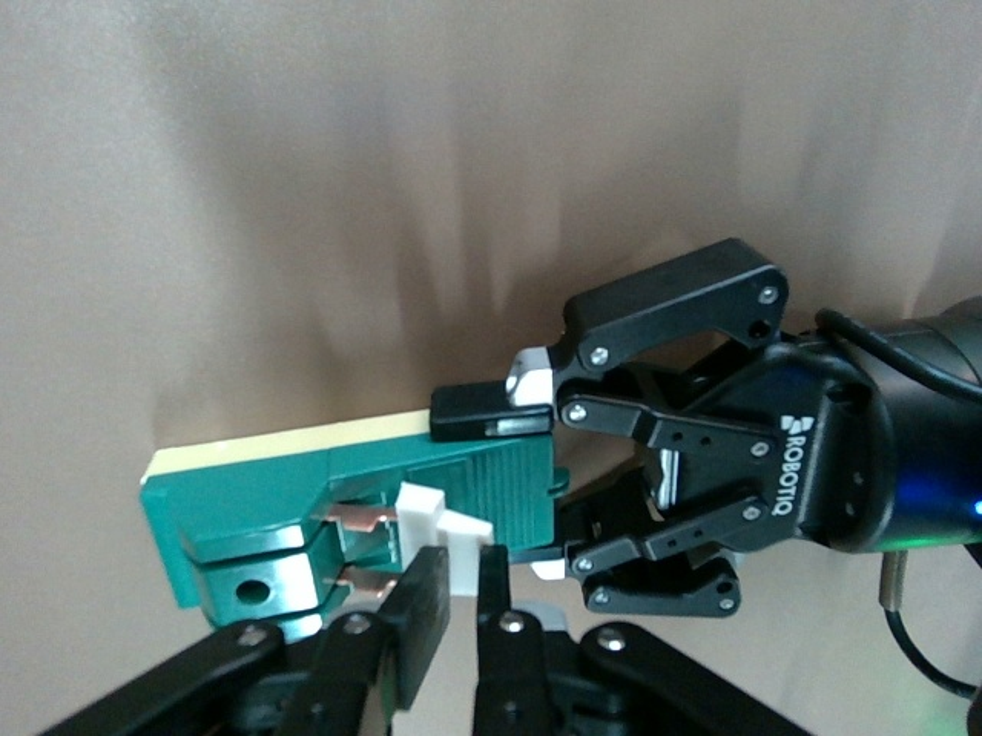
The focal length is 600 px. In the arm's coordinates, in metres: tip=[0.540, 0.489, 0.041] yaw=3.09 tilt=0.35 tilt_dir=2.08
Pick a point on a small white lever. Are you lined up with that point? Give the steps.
Small white lever: pixel (441, 520)
Where the gripper would land: (455, 586)
Gap right in the image ≈ -0.002 m
Gap up in the image ≈ 0.022 m
Image right, in the arm's axes = (cos(yaw), sin(yaw)) = (cos(3.09), sin(3.09)) = (-0.999, 0.052)
Image up, in the arm's axes = (-sin(yaw), cos(yaw)) = (-0.052, -0.999)
Move = gap right × image right + gap up × image up = -0.002 × (-0.999, 0.052) + 0.022 × (-0.052, -0.999) = (0.001, -0.022) m
Target = tip + move = (0.540, 0.489) + (0.001, -0.022) = (0.541, 0.467) m
Distance to move = √(0.001² + (-0.022)²) = 0.022 m
Lined up (within 0.02 m)? 0.022 ≥ 0.02, so no
